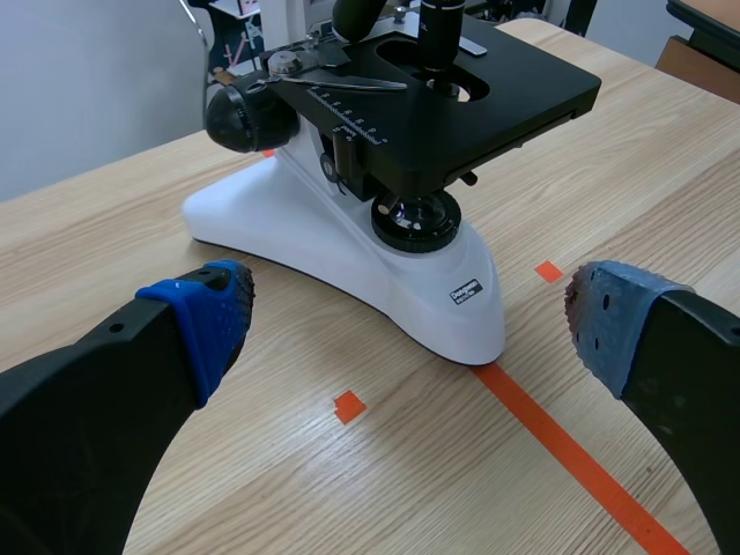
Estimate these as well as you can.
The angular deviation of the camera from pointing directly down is 40°.
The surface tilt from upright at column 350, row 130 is 82°.
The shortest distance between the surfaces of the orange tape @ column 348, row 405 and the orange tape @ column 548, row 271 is 19.7 cm.
